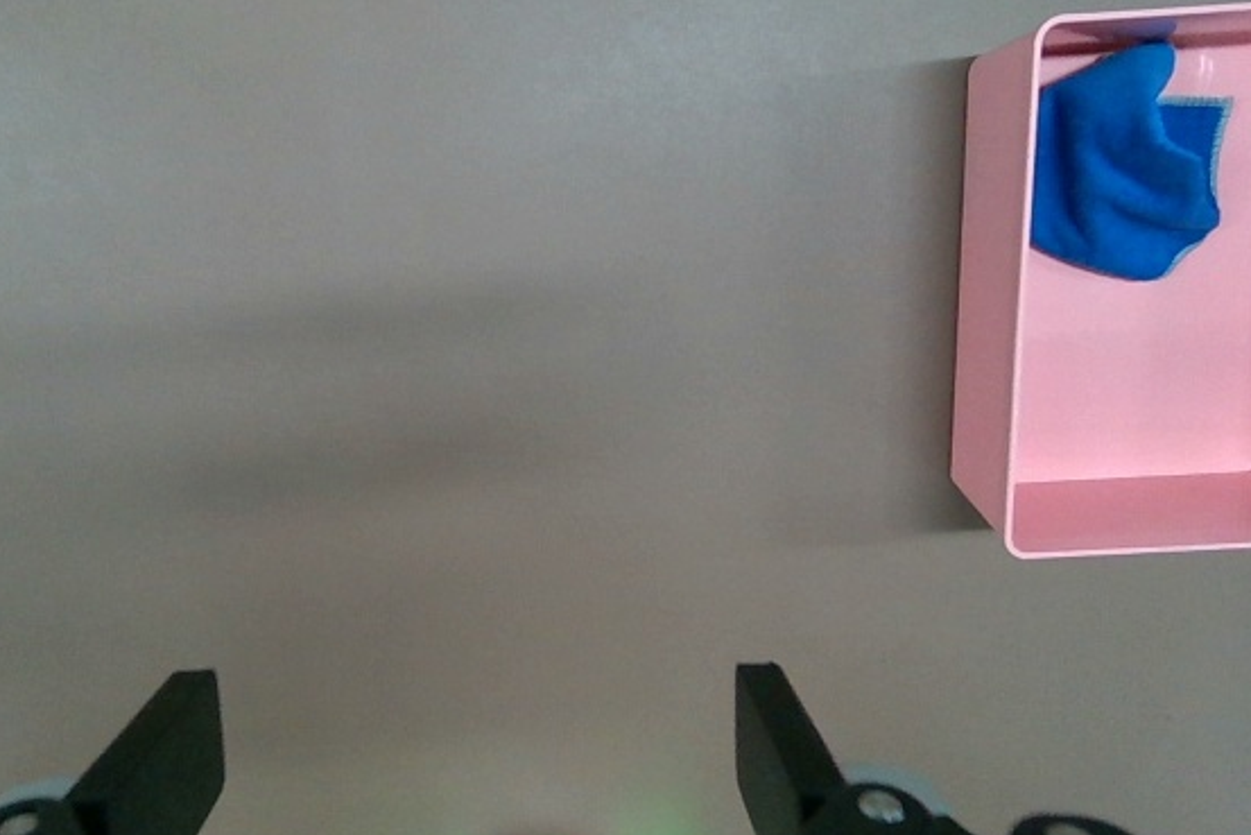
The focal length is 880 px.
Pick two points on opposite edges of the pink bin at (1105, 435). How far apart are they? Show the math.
True size ≈ 31.9 cm
Edge pixels: (1105, 14), (1105, 553)
Apparent size = 553 - 14 = 539 px
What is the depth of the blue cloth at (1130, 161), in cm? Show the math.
True size ≈ 14.7 cm
Edge pixels: (1123, 276), (1138, 46)
Apparent size = √((1138 - 1123)² + (276 - 46)²) = 230 px
Distance = focal length · true size / apparent size = 880 · 14.7 / 230 = 56.2 cm
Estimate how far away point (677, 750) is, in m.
0.690
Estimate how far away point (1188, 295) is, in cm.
59.8
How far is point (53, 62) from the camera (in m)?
0.587
